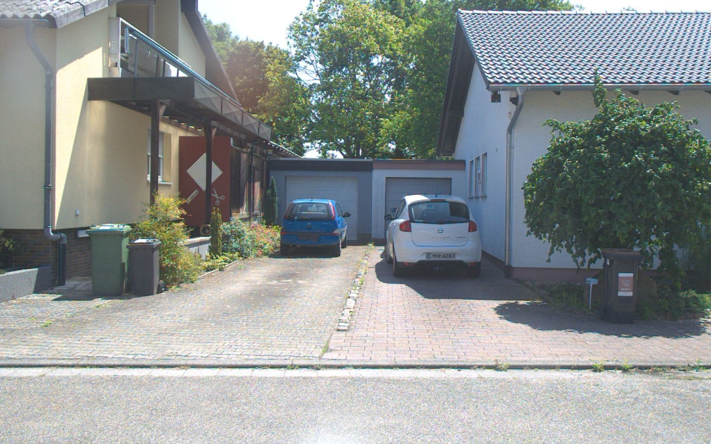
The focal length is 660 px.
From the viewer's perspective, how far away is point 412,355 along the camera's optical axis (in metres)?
6.78

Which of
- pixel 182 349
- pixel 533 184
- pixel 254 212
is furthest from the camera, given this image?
pixel 254 212

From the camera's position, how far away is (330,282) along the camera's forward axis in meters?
12.7

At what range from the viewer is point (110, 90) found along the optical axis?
12.0m

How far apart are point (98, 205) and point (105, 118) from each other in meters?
1.63

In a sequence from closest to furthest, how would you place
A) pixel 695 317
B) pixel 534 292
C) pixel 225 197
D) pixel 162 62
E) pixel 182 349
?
1. pixel 182 349
2. pixel 695 317
3. pixel 534 292
4. pixel 162 62
5. pixel 225 197

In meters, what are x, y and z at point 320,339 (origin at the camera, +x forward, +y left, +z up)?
(7.59, 0.40, -1.28)

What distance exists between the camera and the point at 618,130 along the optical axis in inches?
360

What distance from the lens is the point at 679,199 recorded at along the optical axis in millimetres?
9008

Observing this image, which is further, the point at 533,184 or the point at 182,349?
the point at 533,184

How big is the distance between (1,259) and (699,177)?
1117cm

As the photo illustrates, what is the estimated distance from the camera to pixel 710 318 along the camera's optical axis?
9079 mm

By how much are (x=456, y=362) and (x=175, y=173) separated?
476 inches

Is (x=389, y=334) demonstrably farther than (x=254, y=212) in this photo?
No

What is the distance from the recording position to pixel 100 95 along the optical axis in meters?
12.0

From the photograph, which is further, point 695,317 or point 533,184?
point 533,184

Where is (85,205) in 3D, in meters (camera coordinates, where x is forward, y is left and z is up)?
(11.90, 4.86, 0.29)

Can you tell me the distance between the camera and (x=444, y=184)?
2246 centimetres

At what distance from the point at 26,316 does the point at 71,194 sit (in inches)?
131

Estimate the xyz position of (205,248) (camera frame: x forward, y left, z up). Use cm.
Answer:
(1502, 339, -58)

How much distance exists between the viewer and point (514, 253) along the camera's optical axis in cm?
1298

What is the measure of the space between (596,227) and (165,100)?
776cm

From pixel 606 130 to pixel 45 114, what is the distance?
8.82 meters
